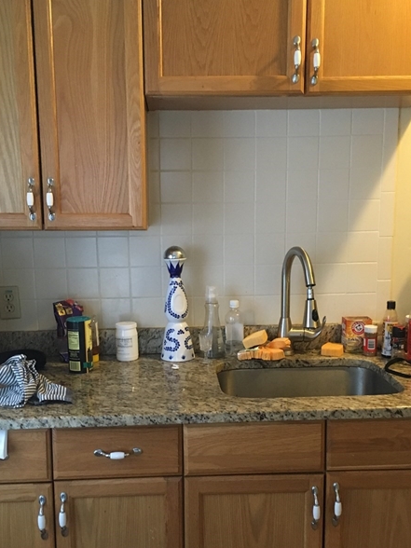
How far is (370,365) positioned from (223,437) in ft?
2.16

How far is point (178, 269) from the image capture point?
1925 mm

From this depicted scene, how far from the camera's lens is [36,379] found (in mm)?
1549

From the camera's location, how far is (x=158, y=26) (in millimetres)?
1609

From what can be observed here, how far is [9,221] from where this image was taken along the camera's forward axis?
1660 millimetres

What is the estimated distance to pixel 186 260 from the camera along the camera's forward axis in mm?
2018

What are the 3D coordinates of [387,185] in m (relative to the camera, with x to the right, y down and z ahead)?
(0.64, -0.31, 2.01)

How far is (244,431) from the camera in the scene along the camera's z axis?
1476mm

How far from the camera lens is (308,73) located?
5.38 feet

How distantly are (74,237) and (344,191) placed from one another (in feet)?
3.15

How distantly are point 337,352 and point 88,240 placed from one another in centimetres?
95

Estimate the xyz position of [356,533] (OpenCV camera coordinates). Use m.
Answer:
(0.41, 0.71, 1.52)

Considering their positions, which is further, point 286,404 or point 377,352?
point 377,352

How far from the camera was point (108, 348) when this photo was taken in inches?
78.9

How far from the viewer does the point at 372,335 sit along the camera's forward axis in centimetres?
193

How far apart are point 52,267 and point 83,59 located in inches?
28.2

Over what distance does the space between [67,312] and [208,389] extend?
61 centimetres

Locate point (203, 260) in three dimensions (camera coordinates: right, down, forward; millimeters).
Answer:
(-7, -47, 2019)

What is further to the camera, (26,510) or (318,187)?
(318,187)

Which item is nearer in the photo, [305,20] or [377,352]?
[305,20]

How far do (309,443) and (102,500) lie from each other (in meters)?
0.57
